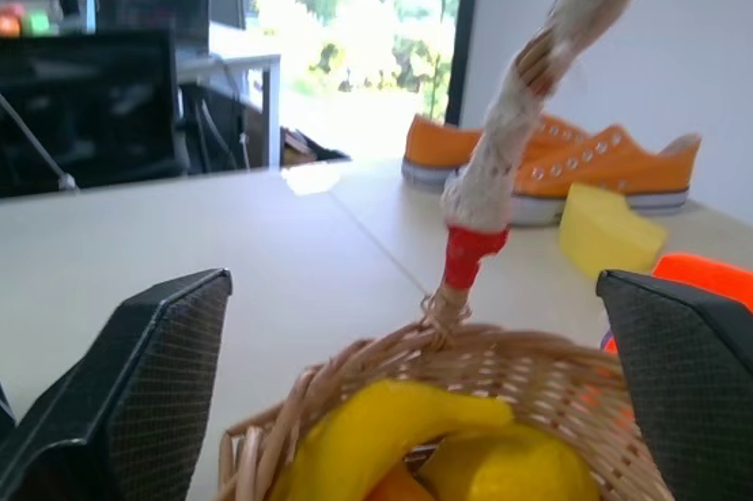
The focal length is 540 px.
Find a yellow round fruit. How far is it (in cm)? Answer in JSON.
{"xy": [514, 481], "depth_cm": 21.3}
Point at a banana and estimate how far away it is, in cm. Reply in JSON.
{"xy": [370, 448], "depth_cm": 18.8}
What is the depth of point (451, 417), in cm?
21.5
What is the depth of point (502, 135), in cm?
16.5
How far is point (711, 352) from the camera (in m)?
0.069
